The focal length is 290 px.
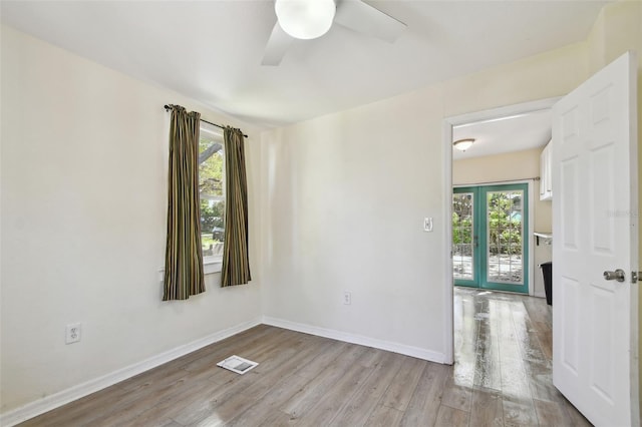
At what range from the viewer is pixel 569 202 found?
1881 millimetres

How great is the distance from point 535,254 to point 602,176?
13.1 ft

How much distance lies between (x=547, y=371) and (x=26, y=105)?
4.27 meters

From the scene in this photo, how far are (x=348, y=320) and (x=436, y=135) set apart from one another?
80.4 inches

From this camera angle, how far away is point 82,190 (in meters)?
2.13

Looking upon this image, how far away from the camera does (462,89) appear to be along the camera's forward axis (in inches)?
97.8

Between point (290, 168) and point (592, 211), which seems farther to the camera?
point (290, 168)

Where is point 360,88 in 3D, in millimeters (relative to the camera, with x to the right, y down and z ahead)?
(364, -1147, 2650)

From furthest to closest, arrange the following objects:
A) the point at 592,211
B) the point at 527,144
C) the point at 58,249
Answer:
the point at 527,144 > the point at 58,249 > the point at 592,211

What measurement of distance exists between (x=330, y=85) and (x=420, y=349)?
2523 mm

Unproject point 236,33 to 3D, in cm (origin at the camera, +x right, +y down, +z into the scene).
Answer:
(-55, -118, 188)

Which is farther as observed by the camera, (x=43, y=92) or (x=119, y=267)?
(x=119, y=267)

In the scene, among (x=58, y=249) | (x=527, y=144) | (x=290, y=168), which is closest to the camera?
(x=58, y=249)

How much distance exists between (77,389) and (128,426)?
2.05 ft

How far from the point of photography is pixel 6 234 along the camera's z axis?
5.85ft

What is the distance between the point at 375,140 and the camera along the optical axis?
115 inches

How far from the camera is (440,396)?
6.66ft

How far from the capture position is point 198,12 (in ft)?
5.57

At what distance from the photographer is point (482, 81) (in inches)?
94.7

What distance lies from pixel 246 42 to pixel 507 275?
18.1 ft

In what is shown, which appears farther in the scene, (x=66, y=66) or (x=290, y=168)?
(x=290, y=168)

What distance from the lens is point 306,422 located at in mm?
1790

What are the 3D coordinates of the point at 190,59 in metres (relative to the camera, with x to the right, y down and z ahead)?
(-0.99, -1.16, 2.18)
